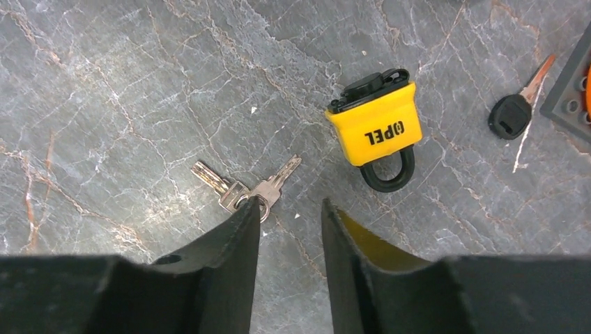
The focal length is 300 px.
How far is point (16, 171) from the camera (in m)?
0.17
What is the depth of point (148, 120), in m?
0.17
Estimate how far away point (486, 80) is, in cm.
19.7
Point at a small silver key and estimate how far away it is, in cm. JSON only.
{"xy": [267, 191], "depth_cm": 18.8}
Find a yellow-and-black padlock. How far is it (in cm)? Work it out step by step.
Location: (372, 115)
Edges: (343, 151), (417, 116)
Apparent size = sqrt((417 - 343)^2 + (151 - 116)^2) = 82 px
Actual size: about 4.5 cm
Depth = focal length * actual size / apparent size = 300 * 4.5 / 82 = 16.5 cm
